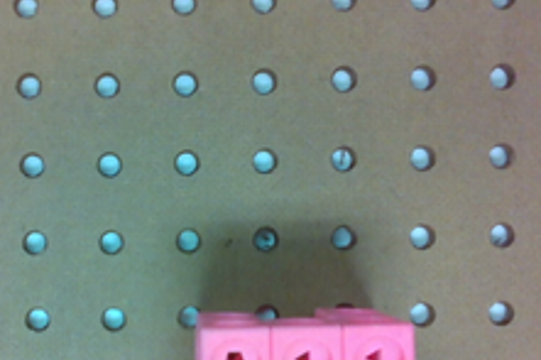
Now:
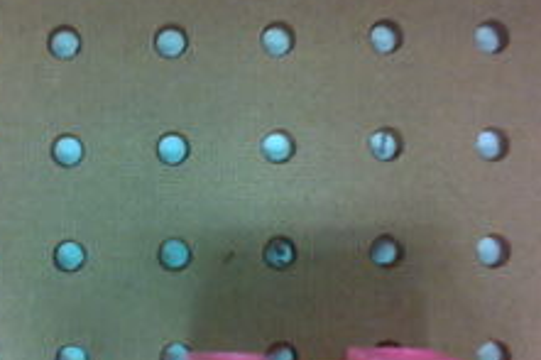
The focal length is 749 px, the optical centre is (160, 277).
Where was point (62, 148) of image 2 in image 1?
[105, 163]
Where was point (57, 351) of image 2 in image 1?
[102, 312]
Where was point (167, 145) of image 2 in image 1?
[183, 161]
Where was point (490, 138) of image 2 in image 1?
[421, 153]
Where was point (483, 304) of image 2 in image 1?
[415, 276]
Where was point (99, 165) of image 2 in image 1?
[132, 175]
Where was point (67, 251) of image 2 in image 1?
[109, 238]
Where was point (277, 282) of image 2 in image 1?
[264, 261]
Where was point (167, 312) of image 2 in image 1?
[183, 283]
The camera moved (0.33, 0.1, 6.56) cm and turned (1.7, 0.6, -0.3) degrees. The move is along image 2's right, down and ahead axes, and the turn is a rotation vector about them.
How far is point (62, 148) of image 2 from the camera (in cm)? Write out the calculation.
In image 1: (105, 163)
Lens distortion: small
With the camera's turn undone = (105, 163) rotated by (-1.7, -0.6, 0.3) degrees = (98, 185)
Shift in y = 185 - 148 = 37 px
Pixels from centre = 185 - 277 = -92 px
Depth = (focal length * move down - pixels from centre * move ahead) / shift = (749 * 0.1 - (-92) * 6.56) / 37 = (74.9 - (-603.52)) / 37 = 678.42 / 37 = 18.3 cm
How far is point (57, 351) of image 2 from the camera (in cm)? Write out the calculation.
In image 1: (102, 312)
Lens distortion: small
With the camera's turn undone = (102, 312) rotated by (-1.7, -0.6, 0.3) degrees = (94, 334)
Shift in x = 94 - 57 = 37 px
Pixels from centre = 94 - 160 = -66 px
Depth = (focal length * move right - pixels from centre * move ahead) / shift = (749 * 0.33 - (-66) * 6.56) / 37 = (247.17 - (-432.96)) / 37 = 680.13 / 37 = 18.4 cm
